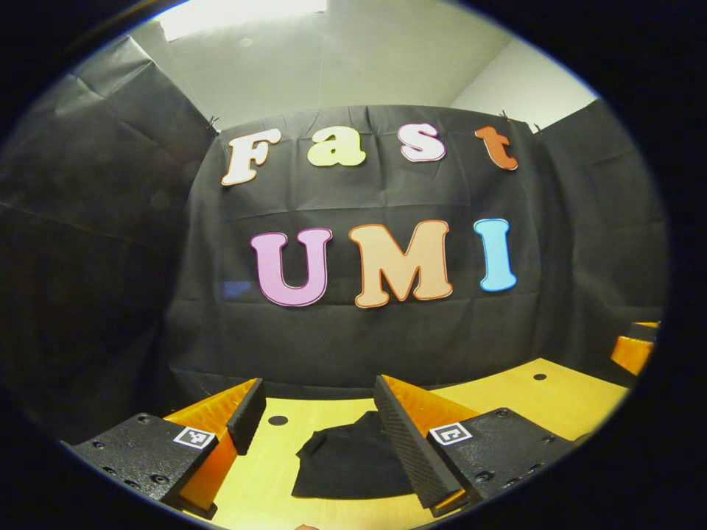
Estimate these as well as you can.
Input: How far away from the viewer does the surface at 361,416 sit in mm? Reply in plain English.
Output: From the viewpoint of this photo, the surface at 361,416 is 487 mm away.
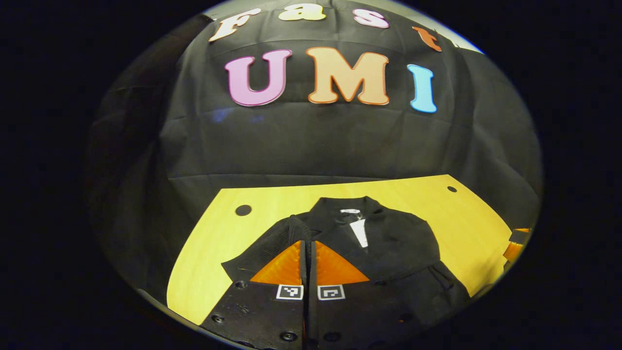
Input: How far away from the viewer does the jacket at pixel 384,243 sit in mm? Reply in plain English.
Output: From the viewpoint of this photo, the jacket at pixel 384,243 is 272 mm away.
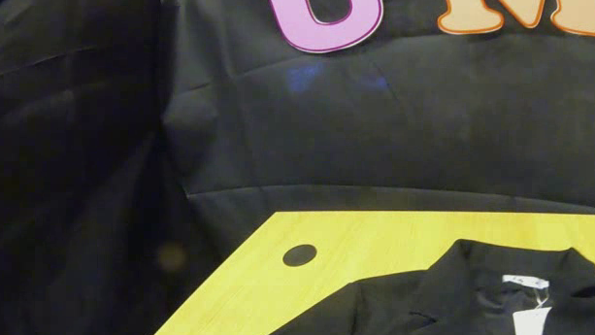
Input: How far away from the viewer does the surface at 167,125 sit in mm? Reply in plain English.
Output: From the viewpoint of this photo, the surface at 167,125 is 989 mm away.
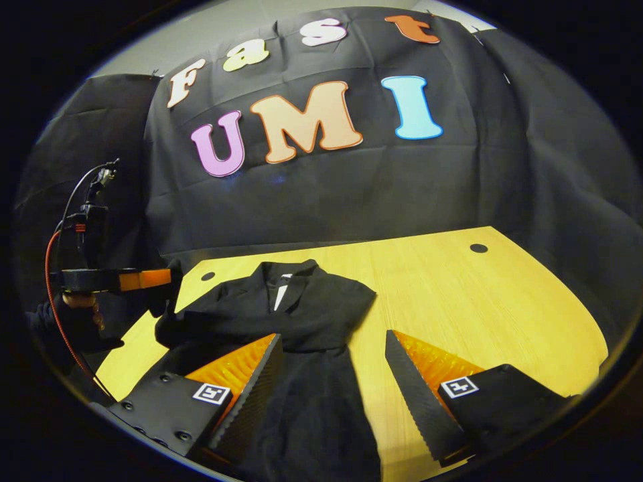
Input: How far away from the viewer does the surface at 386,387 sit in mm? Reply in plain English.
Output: From the viewpoint of this photo, the surface at 386,387 is 218 mm away.
